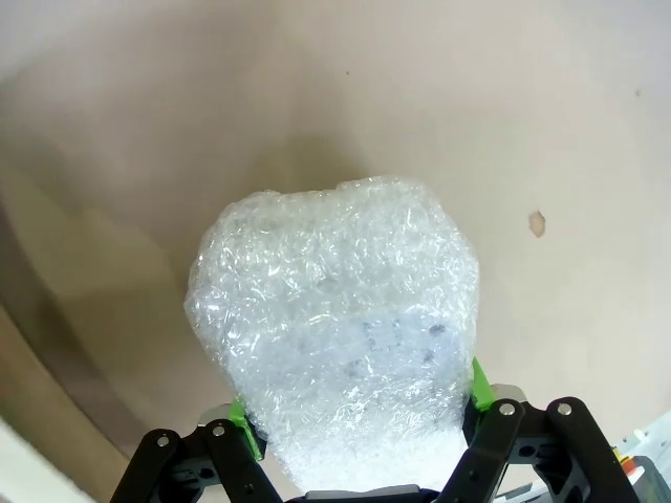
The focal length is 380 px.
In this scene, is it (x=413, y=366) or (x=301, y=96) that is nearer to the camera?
(x=413, y=366)

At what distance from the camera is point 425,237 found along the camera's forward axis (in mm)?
94

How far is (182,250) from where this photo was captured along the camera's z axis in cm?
17.3

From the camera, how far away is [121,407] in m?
0.229

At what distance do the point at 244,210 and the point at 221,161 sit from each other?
0.065m

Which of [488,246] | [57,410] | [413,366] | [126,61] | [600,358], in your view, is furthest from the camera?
[600,358]

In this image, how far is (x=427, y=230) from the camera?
9.5 cm

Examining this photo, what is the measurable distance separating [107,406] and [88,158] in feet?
0.602

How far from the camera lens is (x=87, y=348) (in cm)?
20.0

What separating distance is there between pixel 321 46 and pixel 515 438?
5.84 inches

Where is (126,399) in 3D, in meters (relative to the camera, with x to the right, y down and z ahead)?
(-0.146, 0.100, 0.225)

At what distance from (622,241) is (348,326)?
0.666 ft

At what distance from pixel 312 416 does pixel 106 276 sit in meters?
0.139

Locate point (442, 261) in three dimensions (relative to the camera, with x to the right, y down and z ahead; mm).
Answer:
(27, 1, 94)

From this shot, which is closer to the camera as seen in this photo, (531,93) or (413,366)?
(413,366)

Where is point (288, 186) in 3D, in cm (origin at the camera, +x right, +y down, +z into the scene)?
(-2.0, -3.0, 16.1)

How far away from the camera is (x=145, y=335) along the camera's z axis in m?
0.197

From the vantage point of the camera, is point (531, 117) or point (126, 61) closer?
point (126, 61)

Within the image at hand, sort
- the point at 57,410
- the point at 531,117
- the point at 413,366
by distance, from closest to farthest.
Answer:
the point at 413,366 < the point at 531,117 < the point at 57,410

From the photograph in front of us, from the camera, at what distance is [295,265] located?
0.306 ft

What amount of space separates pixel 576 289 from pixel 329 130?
0.178 metres

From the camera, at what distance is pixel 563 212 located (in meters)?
0.177

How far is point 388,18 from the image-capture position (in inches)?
5.06
